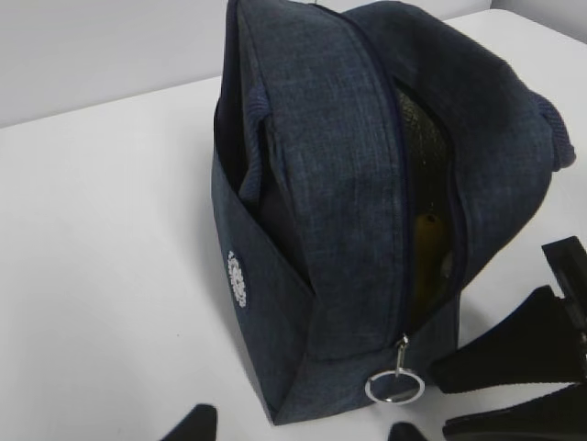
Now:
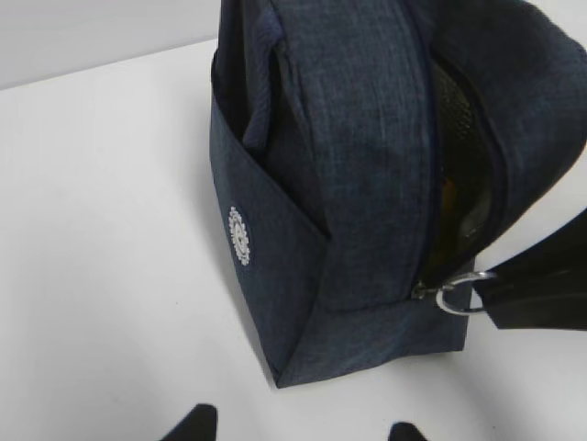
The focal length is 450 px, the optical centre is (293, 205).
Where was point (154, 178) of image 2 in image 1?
[158, 217]
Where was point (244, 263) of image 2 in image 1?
[241, 305]
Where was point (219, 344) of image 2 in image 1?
[219, 381]
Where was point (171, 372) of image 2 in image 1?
[172, 409]
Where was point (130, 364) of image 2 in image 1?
[133, 401]
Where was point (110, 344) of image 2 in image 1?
[114, 381]
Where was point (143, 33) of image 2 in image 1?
[149, 77]
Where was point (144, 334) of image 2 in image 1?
[147, 372]
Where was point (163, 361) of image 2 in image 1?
[165, 398]
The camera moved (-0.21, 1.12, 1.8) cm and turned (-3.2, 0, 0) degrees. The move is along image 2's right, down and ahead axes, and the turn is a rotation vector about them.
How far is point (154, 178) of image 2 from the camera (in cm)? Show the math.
Same point in image 1: (158, 217)
Lens distortion: small
With the camera's turn undone = (158, 217) rotated by (3.2, 0, 0) degrees = (158, 192)
Shift in y = 192 − 178 = 14 px
Pixels from centre = 192 − 205 = -13 px
Depth = (focal length × move down − pixels from centre × move ahead) / shift = (450 × 1.12 − (-13) × 1.8) / 14 = (504 − (-23.4)) / 14 = 527.4 / 14 = 37.7 cm
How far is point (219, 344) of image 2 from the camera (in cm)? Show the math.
Same point in image 1: (219, 381)
Lens distortion: small
With the camera's turn undone = (219, 381) rotated by (3.2, 0, 0) degrees = (220, 353)
Shift in y = 353 − 344 = 9 px, too small to triangulate
Depth ≈ 27.5 cm
